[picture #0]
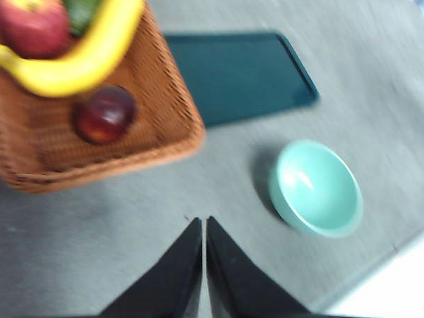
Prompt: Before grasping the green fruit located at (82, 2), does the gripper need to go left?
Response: yes

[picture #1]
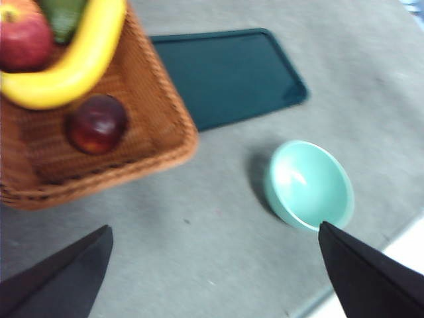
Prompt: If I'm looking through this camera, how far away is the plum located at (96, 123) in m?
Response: approx. 0.294 m

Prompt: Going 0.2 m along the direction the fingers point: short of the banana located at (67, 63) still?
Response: yes

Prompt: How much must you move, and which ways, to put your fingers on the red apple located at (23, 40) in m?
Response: left 0.192 m; up 0.077 m; forward 0.214 m

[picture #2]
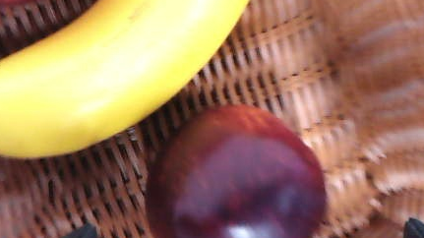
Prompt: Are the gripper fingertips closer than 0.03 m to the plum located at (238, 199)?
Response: yes

